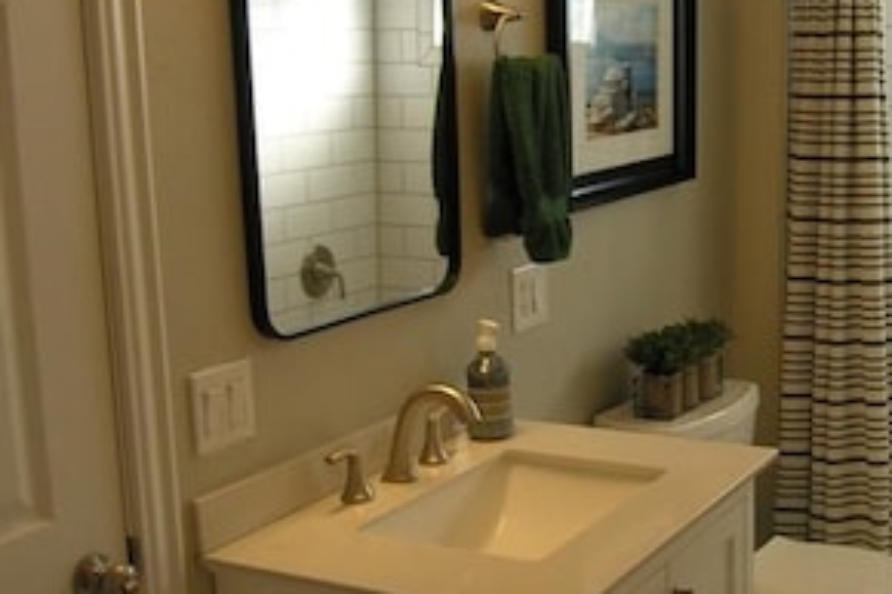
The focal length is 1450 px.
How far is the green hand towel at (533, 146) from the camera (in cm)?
257.0
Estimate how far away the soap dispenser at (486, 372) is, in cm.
245.5
